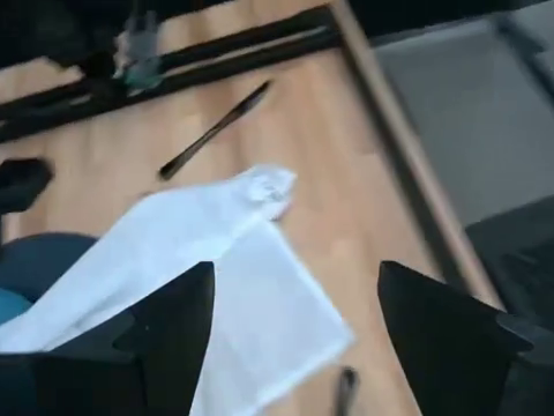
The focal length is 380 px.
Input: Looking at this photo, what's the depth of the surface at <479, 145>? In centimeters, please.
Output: Close to 138.3cm.
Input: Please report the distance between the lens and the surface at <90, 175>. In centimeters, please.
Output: It's about 54.3cm away.
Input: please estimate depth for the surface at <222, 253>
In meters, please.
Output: Somewhere near 0.446m.
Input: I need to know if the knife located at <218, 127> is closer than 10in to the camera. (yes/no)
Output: no
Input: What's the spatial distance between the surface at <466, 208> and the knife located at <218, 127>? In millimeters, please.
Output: Close to 1033mm.
